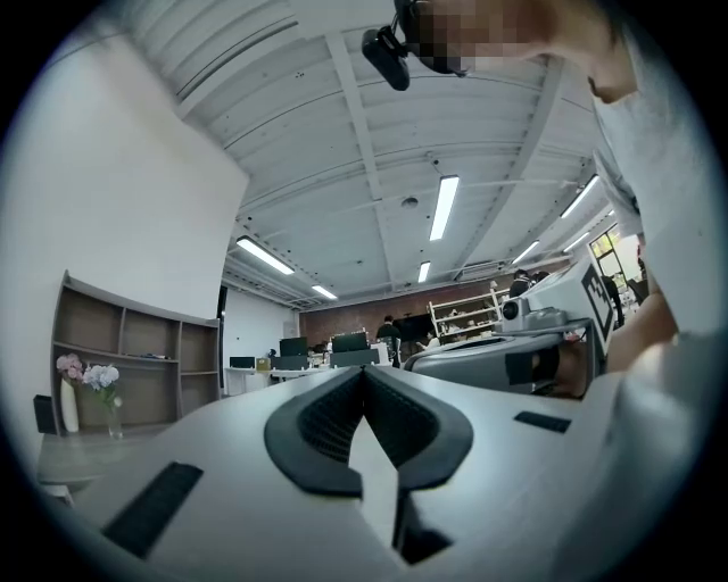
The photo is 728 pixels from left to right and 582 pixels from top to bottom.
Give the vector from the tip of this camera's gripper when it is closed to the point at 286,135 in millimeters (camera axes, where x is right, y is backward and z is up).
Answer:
(-735, -1095, 1487)

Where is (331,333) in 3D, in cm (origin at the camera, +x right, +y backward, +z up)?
(-91.0, -470.0, -127.3)

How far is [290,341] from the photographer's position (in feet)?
9.876

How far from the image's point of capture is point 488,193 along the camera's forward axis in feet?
7.124

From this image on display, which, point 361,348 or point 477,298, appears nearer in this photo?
point 361,348

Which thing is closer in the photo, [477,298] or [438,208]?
[438,208]

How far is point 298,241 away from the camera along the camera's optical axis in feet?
9.230

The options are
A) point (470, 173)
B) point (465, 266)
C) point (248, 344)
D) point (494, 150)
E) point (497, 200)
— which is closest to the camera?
point (494, 150)

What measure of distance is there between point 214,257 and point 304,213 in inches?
57.90

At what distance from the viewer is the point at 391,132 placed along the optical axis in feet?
4.332

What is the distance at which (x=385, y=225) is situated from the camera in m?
2.519

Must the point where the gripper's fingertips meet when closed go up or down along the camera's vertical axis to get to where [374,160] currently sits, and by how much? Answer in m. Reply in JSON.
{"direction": "up", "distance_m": 1.377}

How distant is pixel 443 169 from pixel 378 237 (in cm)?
154.8

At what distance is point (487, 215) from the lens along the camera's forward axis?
2666 mm

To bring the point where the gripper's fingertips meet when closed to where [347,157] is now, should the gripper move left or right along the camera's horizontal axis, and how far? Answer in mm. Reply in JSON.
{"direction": "left", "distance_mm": 181}

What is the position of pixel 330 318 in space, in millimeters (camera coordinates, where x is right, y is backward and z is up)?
(-964, -4851, -875)

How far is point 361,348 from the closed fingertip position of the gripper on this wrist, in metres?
2.752

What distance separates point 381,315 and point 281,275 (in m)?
2.798

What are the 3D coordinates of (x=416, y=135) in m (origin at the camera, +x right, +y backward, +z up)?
(0.537, -1.357, 1.554)

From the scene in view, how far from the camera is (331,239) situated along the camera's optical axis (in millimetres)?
2913

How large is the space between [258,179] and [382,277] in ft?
12.567

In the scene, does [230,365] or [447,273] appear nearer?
[230,365]

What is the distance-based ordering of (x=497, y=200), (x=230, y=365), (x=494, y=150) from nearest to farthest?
(x=494, y=150)
(x=497, y=200)
(x=230, y=365)

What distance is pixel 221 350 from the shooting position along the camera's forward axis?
2.961 m

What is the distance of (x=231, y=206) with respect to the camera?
1233mm

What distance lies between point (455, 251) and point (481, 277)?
6.585 ft

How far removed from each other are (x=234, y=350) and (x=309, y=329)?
2091 millimetres
